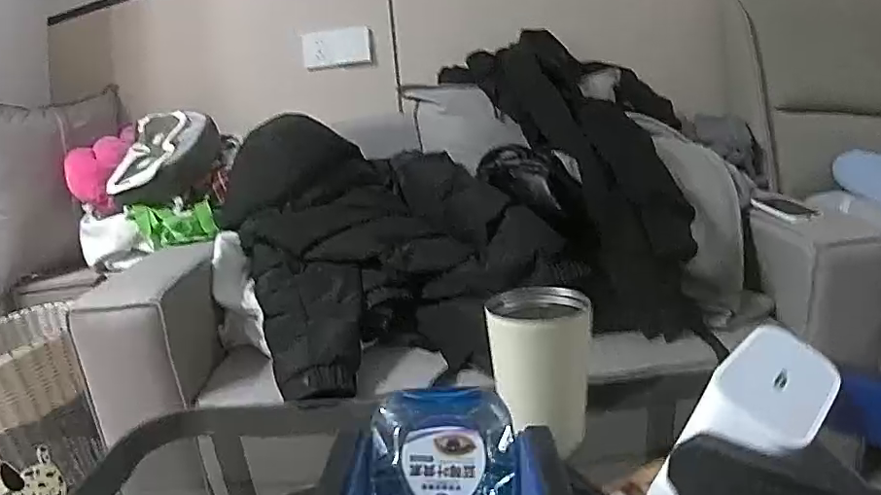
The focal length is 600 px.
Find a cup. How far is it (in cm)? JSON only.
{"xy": [537, 330], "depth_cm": 43.4}
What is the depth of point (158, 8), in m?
1.369
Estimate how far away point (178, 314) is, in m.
0.852
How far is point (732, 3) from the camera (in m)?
1.293
